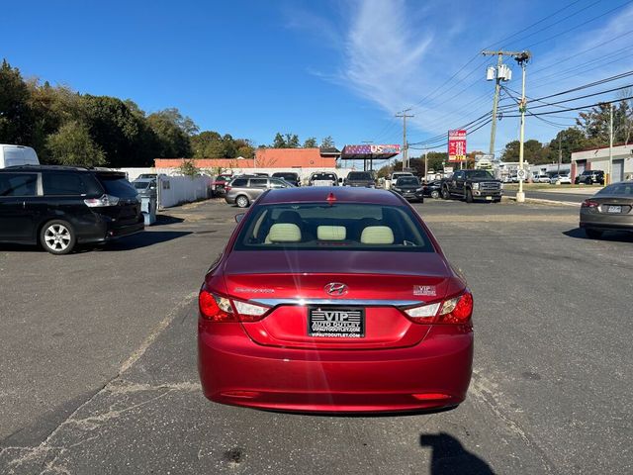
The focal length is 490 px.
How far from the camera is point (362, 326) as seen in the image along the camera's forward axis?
9.29 feet

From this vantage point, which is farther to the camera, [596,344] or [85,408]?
[596,344]

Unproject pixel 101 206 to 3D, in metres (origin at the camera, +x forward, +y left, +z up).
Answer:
(10.02, 4.35, 0.63)

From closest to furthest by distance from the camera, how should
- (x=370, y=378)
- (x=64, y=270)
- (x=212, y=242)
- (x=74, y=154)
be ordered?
(x=370, y=378), (x=64, y=270), (x=212, y=242), (x=74, y=154)

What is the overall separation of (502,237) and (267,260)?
1127cm

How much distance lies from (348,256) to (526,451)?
1.60 m

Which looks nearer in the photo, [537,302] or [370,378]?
[370,378]

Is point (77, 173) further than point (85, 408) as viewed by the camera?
Yes

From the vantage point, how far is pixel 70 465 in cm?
285

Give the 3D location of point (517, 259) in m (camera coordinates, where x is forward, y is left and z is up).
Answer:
(9.76, -3.97, -0.44)

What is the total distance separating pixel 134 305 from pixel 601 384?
5.16m

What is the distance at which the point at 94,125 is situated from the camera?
62562 millimetres

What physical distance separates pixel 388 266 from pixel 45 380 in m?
2.97

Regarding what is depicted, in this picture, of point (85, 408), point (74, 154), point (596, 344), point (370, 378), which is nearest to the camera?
point (370, 378)

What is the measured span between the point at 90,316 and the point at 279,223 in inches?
127

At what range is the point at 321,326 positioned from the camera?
112 inches

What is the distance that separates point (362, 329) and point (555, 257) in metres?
8.48

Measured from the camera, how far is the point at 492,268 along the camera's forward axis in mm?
8836

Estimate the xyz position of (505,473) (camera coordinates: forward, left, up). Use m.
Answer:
(2.79, -1.07, -1.33)

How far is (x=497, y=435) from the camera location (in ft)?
10.5

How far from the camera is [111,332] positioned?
521cm

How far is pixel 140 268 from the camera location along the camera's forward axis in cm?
874

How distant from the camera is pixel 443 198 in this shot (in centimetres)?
3316
